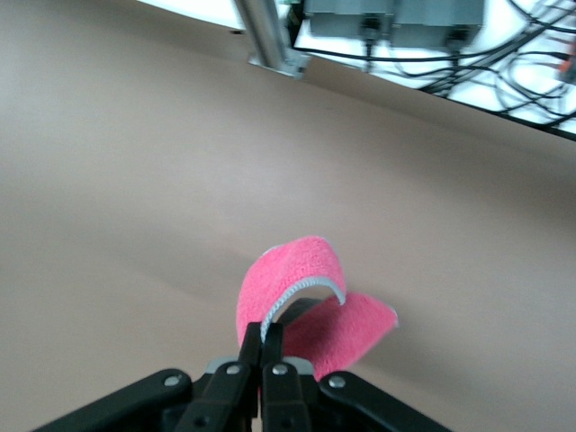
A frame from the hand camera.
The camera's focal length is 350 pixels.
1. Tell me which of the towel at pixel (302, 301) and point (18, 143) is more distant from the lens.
point (18, 143)
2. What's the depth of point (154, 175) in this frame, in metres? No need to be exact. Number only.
0.55
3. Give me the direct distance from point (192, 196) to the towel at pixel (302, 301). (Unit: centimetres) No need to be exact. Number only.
36
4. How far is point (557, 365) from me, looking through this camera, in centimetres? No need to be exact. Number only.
46
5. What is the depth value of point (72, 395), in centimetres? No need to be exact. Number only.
53
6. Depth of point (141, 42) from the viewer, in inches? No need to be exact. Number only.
23
